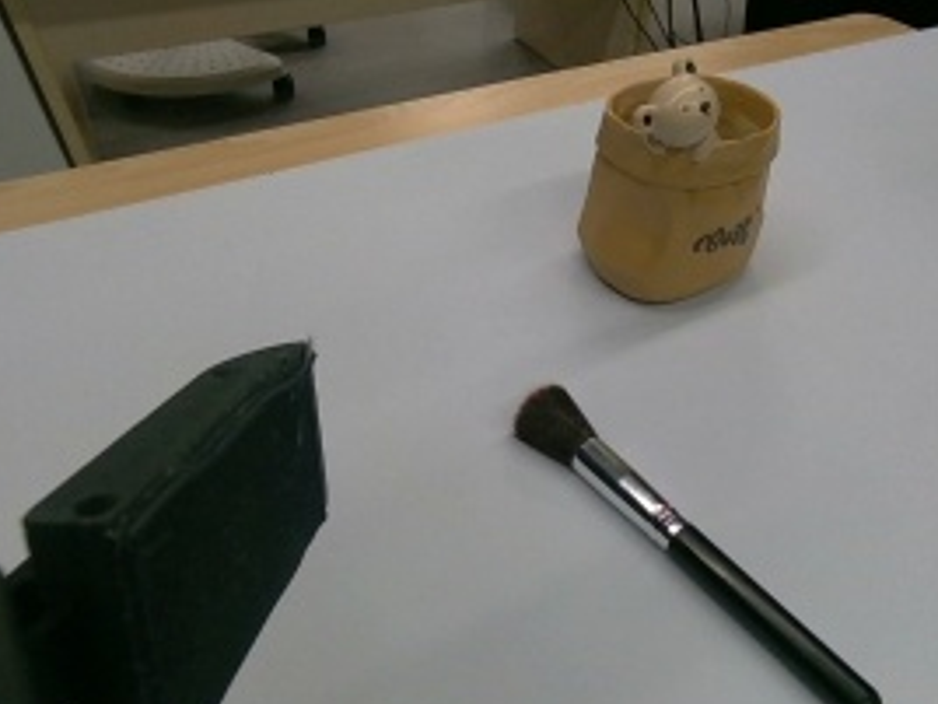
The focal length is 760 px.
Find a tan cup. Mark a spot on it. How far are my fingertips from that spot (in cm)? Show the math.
Where the fingertips would meet: pixel (640, 382), depth ≈ 11.4 cm
Tan cup: pixel (673, 208), depth ≈ 31.1 cm
Ahead = object depth − fingertip depth = 31.1 − 11.4 = 19.7 cm
Right of the fingertips ≈ 3.0 cm
Down from the fingertips ≈ -5.8 cm
Total distance = √(ahead² + right² + down²) = √(19.7² + 3.0² + (-5.8)²) = 20.8 cm
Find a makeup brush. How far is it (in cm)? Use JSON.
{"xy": [551, 429], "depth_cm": 27.0}
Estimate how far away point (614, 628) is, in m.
0.23
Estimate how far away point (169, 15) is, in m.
1.28
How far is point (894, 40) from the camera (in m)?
0.62
